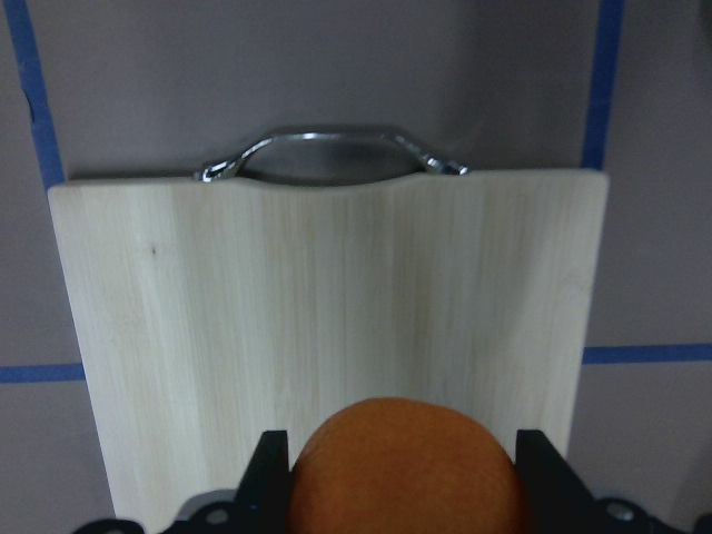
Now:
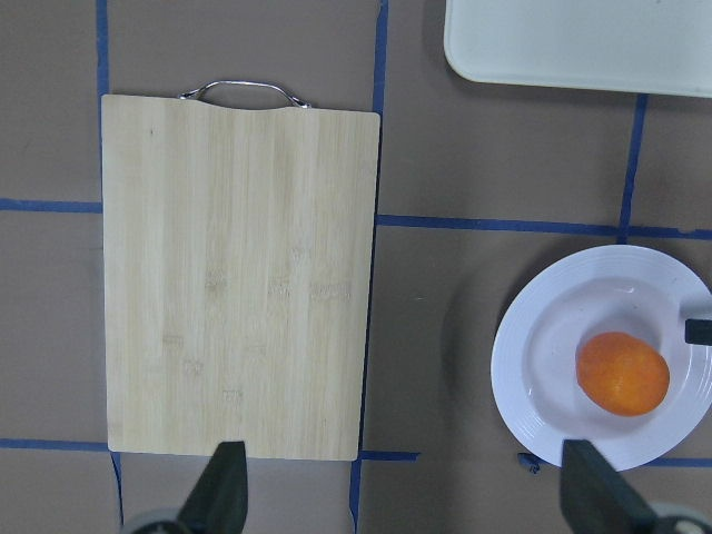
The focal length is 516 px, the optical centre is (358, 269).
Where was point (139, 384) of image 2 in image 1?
out of view
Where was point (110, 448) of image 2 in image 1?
out of view
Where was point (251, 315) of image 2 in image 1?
hidden
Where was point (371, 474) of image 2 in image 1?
out of view
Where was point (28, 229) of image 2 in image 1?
out of view
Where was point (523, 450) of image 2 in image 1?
out of view
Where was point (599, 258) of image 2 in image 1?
out of view
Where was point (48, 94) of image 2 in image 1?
out of view
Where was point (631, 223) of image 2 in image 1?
out of view
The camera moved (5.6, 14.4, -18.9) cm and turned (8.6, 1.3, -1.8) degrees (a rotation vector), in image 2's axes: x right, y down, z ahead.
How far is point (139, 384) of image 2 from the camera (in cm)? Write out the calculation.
Same point in image 1: out of view, so can't triangulate
Depth ~ 49.1 cm
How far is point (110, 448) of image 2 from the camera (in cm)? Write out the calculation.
Same point in image 1: out of view, so can't triangulate
Depth ~ 50.3 cm
